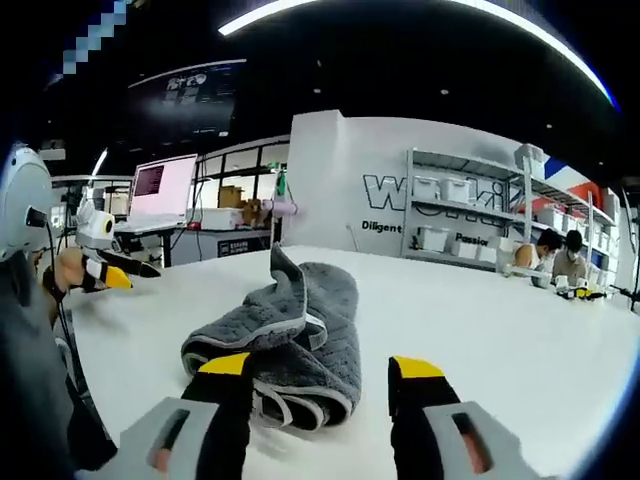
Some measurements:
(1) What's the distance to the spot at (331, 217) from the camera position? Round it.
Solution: 2.7 m
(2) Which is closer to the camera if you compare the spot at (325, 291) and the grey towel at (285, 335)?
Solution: the grey towel at (285, 335)
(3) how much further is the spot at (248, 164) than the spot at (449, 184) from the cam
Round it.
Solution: 2.1 m
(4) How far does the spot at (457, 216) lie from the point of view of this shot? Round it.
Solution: 2.3 m
